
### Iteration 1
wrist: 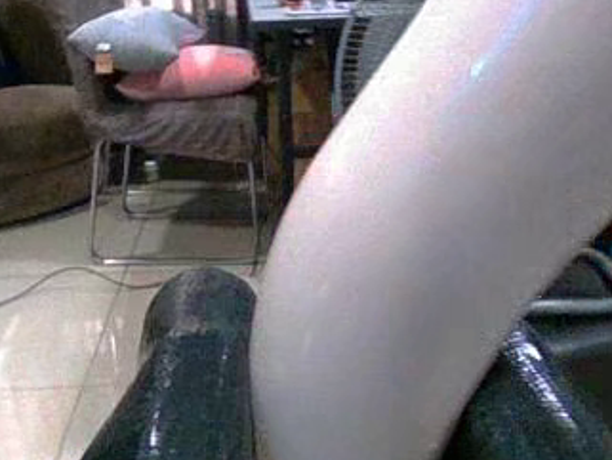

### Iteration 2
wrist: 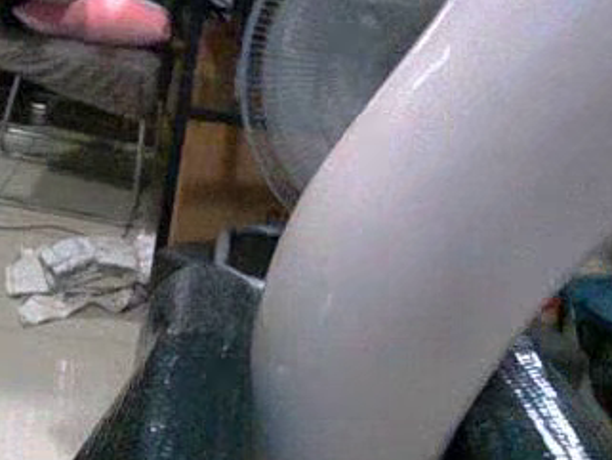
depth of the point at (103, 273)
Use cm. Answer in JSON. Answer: {"value_cm": 142.1}

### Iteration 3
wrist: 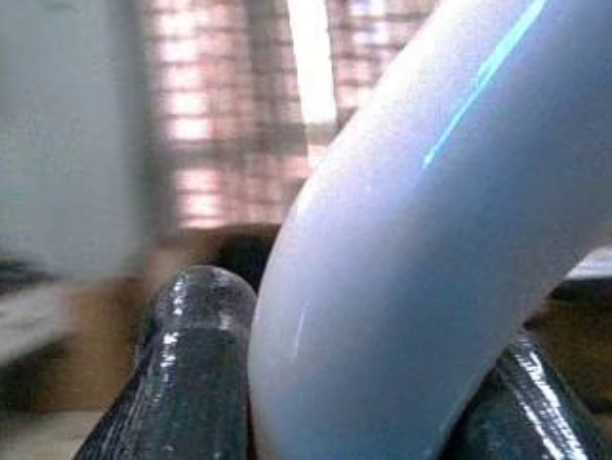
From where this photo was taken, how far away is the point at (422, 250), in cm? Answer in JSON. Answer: {"value_cm": 6.1}
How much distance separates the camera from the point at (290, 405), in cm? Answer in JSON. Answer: {"value_cm": 6.6}
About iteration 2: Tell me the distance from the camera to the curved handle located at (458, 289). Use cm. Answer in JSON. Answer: {"value_cm": 6.2}
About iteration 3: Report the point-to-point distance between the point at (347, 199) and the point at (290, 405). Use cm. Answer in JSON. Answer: {"value_cm": 1.8}
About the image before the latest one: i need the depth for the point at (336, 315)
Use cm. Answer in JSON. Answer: {"value_cm": 6.4}
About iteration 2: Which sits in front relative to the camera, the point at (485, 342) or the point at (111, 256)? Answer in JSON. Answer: {"value": "point at (485, 342)"}
